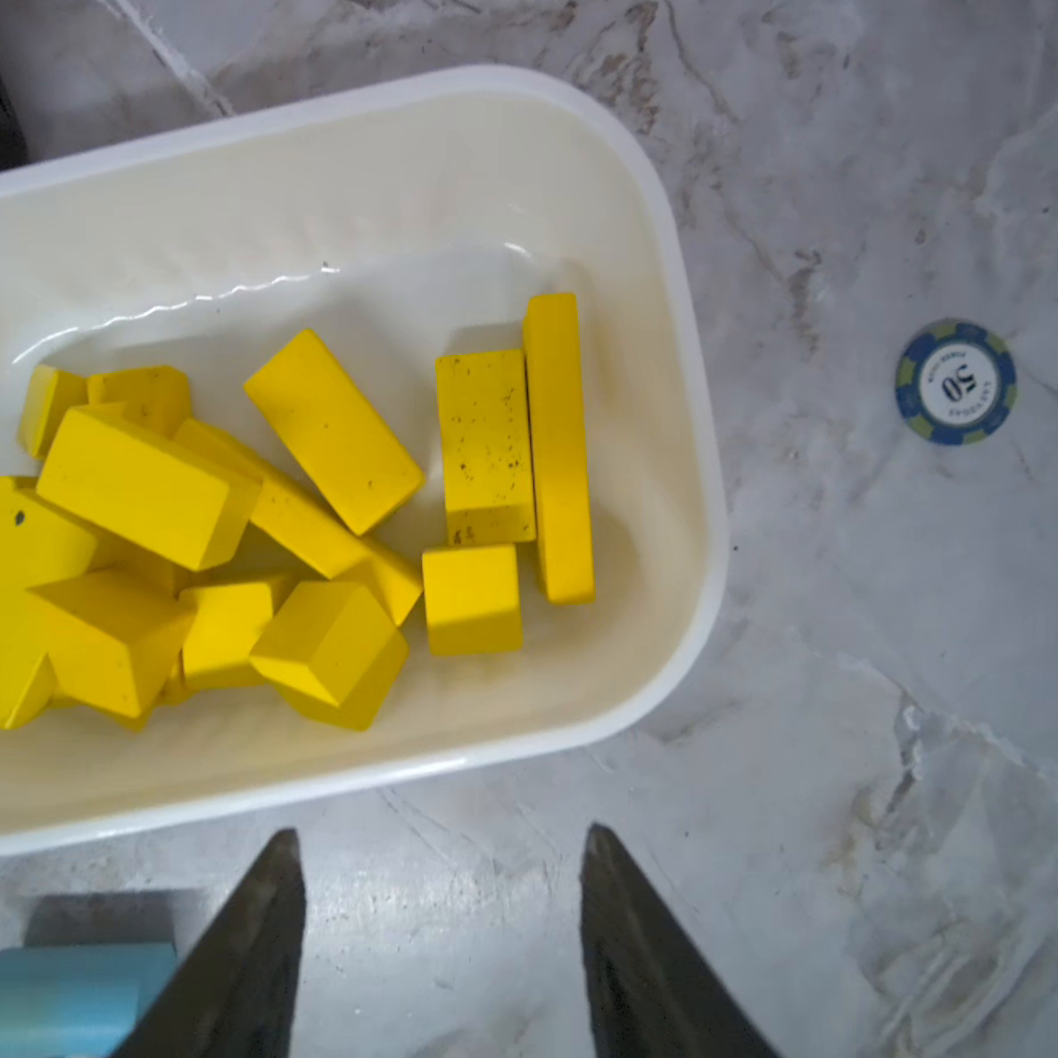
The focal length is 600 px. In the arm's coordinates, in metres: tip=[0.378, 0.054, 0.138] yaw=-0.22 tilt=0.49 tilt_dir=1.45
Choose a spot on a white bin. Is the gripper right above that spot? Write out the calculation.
White bin: pixel (702, 545)
Going straight down, the gripper lands at: (459, 734)
Gap right in the image ≈ 0.061 m
Gap up in the image ≈ 0.047 m
Image right, in the arm's axes = (cos(yaw), sin(yaw)) = (cos(-0.22), sin(-0.22)) = (0.976, -0.218)
Image up, in the arm's axes = (-sin(yaw), cos(yaw)) = (0.218, 0.976)
Move = gap right × image right + gap up × image up = 0.061 × (0.976, -0.218) + 0.047 × (0.218, 0.976) = (0.070, 0.033) m
Goal = tip + move = (0.378, 0.054) + (0.070, 0.033) = (0.448, 0.087) m
Distance to move = √(0.070² + 0.033²) = 0.077 m
Lined up (within 0.02 m)? 0.077 ≥ 0.02, so no
